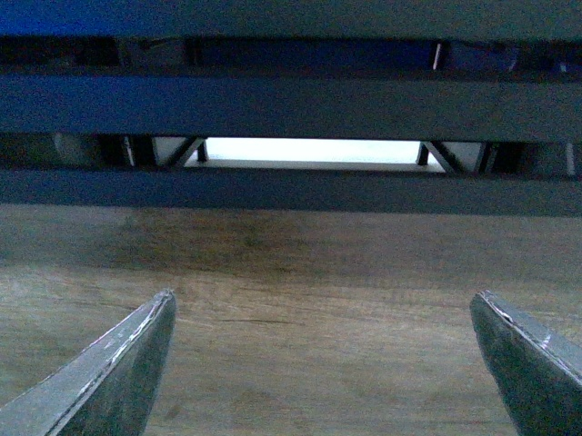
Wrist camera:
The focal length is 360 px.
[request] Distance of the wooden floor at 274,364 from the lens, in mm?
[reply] The depth is 307 mm.
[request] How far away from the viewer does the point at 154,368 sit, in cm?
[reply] I'd estimate 8.7 cm.
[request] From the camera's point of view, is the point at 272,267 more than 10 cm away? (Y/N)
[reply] Y
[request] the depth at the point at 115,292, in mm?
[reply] The point at 115,292 sits about 273 mm away.
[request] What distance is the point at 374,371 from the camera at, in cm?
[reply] Its depth is about 30.4 cm.
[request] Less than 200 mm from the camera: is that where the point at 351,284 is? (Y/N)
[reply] N
